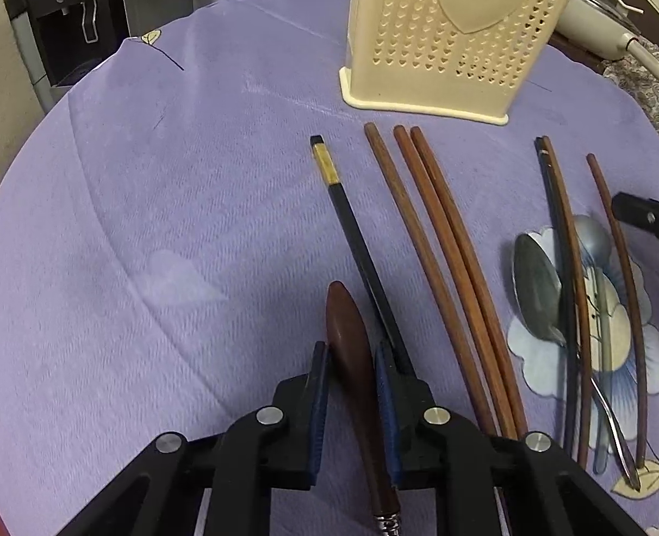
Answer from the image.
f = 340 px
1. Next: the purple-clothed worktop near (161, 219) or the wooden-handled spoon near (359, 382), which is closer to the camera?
wooden-handled spoon
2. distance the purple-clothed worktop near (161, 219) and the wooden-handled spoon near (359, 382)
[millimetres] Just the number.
124
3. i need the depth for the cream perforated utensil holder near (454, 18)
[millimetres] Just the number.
146
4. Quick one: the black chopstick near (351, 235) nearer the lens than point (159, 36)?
Yes
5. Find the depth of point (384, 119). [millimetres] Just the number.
205
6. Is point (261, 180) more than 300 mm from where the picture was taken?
No
